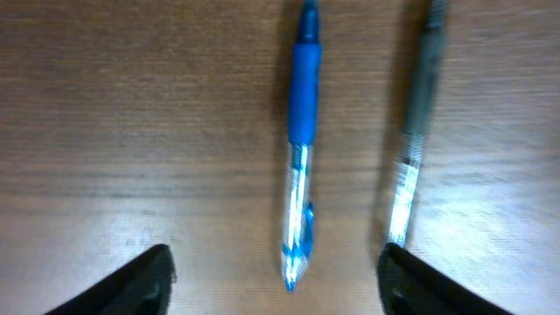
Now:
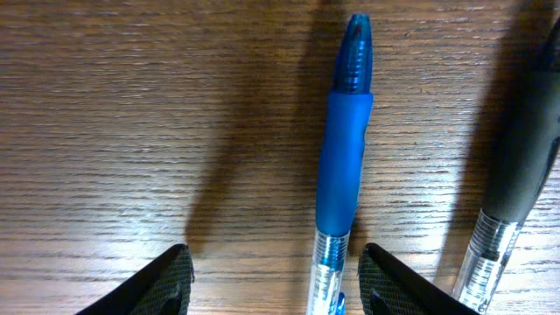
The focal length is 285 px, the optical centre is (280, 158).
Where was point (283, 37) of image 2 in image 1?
[265, 13]
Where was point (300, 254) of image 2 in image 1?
[280, 169]
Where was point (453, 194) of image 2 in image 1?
[380, 121]
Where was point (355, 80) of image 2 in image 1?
[310, 35]
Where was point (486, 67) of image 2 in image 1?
[391, 33]
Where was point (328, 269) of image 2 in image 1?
[298, 172]
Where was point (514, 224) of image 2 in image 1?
[416, 135]
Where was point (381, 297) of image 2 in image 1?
on the gripper
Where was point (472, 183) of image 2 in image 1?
[391, 112]
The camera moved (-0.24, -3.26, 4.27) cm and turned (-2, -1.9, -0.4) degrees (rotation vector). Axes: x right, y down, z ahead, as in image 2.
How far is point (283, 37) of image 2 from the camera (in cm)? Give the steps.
In image 1: (265, 13)
Lens distortion: small
Corrected for the turn = (265, 13) rotated by (2, 1.9, 0.4) degrees = (275, 0)
Disparity in y = 0 - 37 = -37 px
Pixels from centre = 0 - 158 = -158 px
Depth = (focal length * move down - pixels from centre * move ahead) / disparity = (285 * (-3.26) - (-158) * 4.27) / (-37) = (-929.1 - (-674.66)) / (-37) = -254.44 / (-37) = 6.9 cm
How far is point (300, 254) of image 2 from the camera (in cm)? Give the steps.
In image 1: (280, 169)
Lens distortion: small
Corrected for the turn = (280, 169) rotated by (2, 1.9, 0.4) degrees = (289, 159)
Disparity in y = 159 - 254 = -95 px
Pixels from centre = 159 - 158 = 1 px
Depth = (focal length * move down - pixels from centre * move ahead) / disparity = (285 * (-3.26) - 1 * 4.27) / (-95) = (-929.1 - 4.27) / (-95) = -933.37 / (-95) = 9.8 cm
